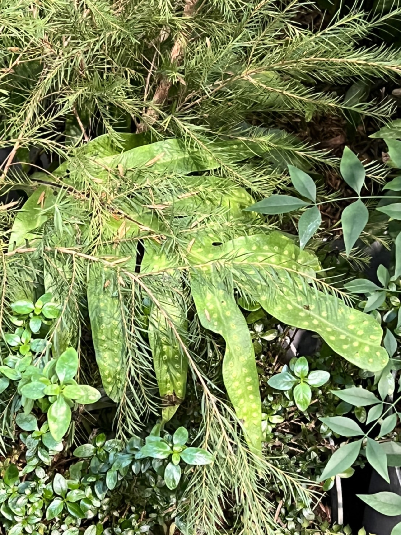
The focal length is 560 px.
Query: I need the length of the dark green leaf at (277, 205). Give it in centimetres.
Result: 5.5 cm
Query: What's the distance from my viewpoint to the dark green leaf at (277, 205), in centimetres?
Result: 47.4 cm
Query: The dark green leaf at (277, 205) is how far from the glossy green leaf at (235, 349), in centimetres?
Result: 13.6 cm
